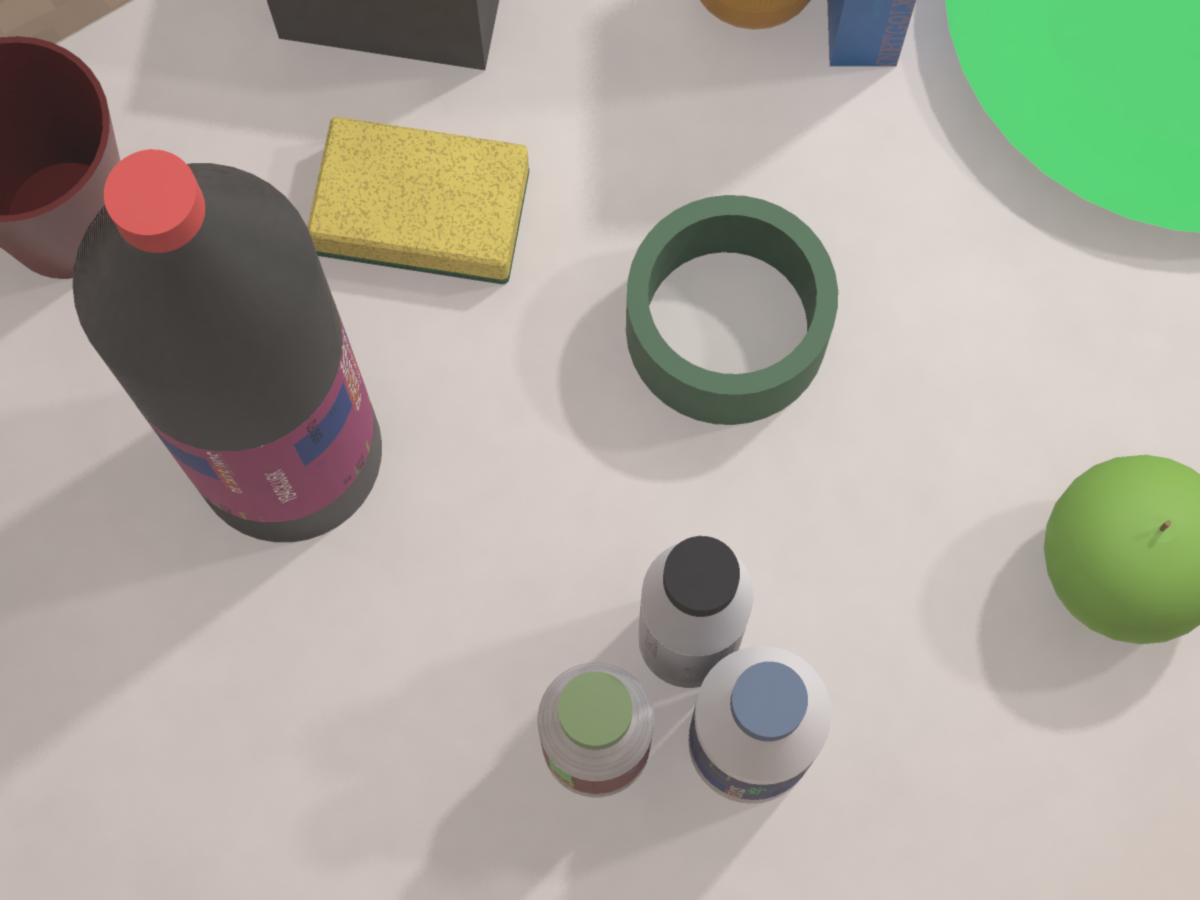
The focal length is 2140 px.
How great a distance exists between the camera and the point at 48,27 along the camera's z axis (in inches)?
81.73

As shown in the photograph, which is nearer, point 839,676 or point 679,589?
point 679,589

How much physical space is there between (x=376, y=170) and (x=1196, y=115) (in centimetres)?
39.5

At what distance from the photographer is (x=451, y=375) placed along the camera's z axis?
1.004 meters

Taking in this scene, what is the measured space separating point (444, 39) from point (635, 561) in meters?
0.265

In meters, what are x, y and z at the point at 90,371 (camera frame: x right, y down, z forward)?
(-0.239, -0.037, 1.005)

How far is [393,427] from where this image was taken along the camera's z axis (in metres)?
0.997

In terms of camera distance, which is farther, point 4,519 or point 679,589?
point 4,519

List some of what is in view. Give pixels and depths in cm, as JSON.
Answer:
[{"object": "bottle", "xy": [693, 610], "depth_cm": 83.6}]

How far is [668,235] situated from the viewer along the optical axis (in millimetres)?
971

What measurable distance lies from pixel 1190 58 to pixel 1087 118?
0.205 feet

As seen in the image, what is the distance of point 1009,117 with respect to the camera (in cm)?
101.6

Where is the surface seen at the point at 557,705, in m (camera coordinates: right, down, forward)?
(-0.017, 0.105, 0.876)

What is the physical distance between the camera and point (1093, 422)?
3.269 ft

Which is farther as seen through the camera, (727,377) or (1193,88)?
(1193,88)

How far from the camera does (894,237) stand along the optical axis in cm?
102.2

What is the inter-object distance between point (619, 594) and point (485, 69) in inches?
10.57

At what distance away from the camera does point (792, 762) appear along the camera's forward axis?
2.840ft
